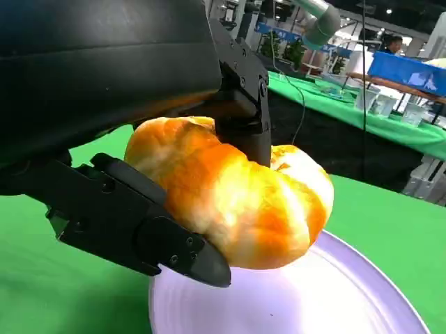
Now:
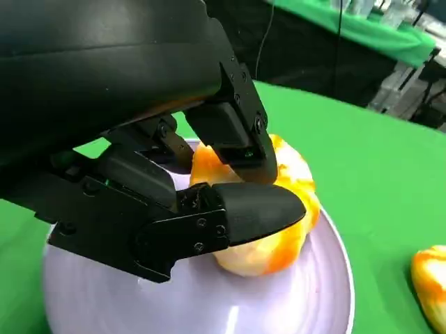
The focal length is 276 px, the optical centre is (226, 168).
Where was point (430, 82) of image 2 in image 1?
out of view
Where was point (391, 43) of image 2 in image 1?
[415, 138]
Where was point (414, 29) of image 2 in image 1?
[433, 127]
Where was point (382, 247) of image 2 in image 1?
out of view
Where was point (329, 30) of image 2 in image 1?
[355, 126]
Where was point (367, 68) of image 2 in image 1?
[394, 160]
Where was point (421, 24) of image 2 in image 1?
[438, 123]
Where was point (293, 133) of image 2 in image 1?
[340, 212]
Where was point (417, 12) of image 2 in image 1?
[433, 114]
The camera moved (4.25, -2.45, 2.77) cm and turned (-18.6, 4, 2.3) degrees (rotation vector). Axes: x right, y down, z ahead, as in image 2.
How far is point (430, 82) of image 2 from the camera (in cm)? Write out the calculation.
Match in image 1: out of view, so can't triangulate
Depth by eye ≈ 236.0 cm
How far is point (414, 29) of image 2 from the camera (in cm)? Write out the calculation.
Match in image 1: (433, 127)
Lens distortion: small
Corrected for the turn = (433, 127) rotated by (18.6, -4, -2.3) degrees = (421, 23)
Shift in x = 421 − 414 = 7 px, too small to triangulate
Depth by eye ≈ 76.4 cm
